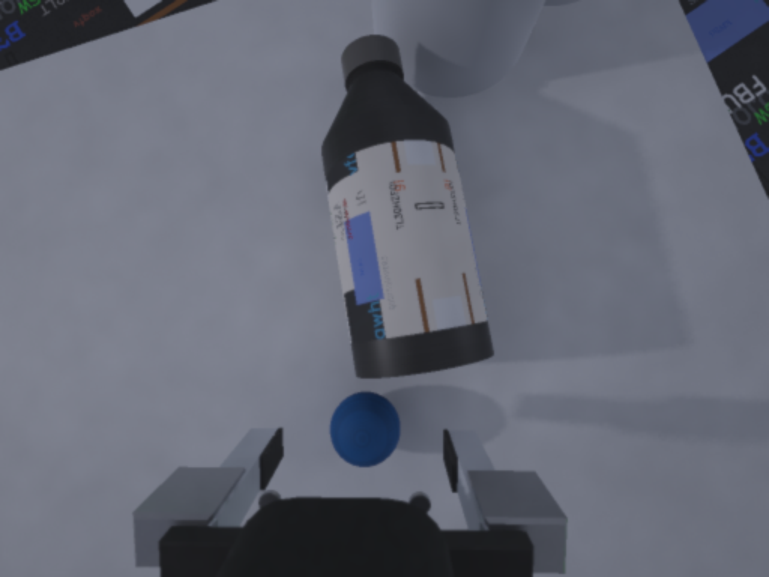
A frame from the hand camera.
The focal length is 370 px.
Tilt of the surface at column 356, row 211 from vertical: 56 degrees
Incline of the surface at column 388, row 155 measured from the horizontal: 2 degrees
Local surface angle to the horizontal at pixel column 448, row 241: 33 degrees
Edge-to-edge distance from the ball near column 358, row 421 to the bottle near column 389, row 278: 11 millimeters
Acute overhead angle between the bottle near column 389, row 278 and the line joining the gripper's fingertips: 80 degrees
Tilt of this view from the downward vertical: 6 degrees
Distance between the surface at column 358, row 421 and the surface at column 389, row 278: 69 millimeters
